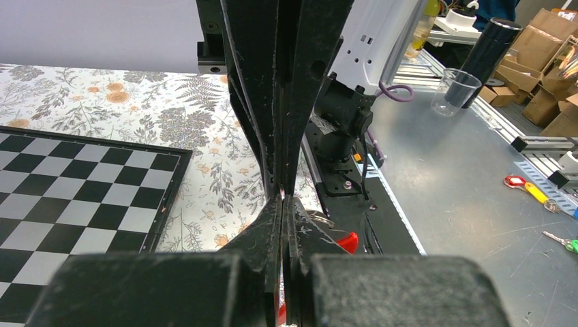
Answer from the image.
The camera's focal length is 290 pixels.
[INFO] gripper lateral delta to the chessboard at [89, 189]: 26.5 cm left
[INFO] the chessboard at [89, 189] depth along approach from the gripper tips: 14.3 cm
